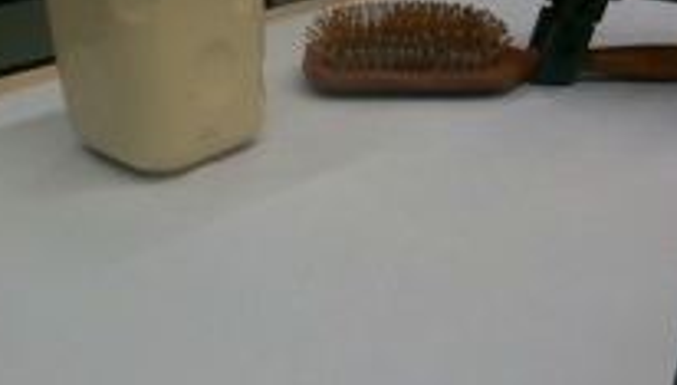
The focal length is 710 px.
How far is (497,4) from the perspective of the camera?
2.107ft

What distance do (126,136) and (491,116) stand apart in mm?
204

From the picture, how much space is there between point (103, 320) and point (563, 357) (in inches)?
5.96

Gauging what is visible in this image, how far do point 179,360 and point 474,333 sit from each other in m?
0.097

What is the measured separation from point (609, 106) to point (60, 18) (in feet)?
0.991

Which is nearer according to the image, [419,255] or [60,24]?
[419,255]

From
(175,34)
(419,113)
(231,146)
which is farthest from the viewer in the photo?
(419,113)

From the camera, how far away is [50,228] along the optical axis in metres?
0.290

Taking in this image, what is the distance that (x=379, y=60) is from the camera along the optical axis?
435 mm

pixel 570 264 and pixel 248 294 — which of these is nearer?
pixel 248 294

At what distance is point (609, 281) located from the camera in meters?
0.269

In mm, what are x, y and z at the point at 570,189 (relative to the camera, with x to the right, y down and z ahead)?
(103, -1, 336)

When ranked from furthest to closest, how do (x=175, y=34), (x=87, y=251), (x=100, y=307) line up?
(x=175, y=34) > (x=87, y=251) > (x=100, y=307)

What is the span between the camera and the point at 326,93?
1.461ft

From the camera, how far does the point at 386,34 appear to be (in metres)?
0.446

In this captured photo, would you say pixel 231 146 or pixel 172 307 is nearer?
pixel 172 307

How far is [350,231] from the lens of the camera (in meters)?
0.296

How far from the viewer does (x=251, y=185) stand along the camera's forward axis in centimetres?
33.1

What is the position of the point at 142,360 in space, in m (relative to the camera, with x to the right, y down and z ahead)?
(-0.062, 0.053, 0.218)

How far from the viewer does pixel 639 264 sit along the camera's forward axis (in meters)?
0.279

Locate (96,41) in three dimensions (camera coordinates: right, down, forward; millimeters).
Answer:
(-106, -66, 307)

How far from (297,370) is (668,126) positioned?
279 mm

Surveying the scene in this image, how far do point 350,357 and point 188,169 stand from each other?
0.155m
